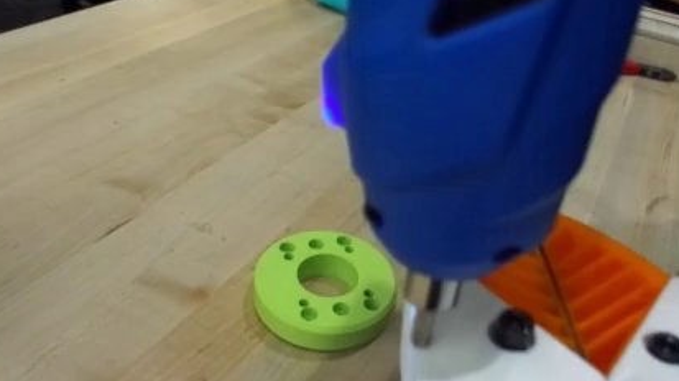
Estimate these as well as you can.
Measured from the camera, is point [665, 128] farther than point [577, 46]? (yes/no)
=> yes
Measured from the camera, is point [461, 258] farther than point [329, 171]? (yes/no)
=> no
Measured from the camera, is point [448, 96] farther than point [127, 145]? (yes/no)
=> no
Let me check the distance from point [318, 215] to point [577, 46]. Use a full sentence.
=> The distance of point [318, 215] from point [577, 46] is about 0.367m.
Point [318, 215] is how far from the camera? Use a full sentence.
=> The estimated depth of point [318, 215] from the camera is 0.432m.
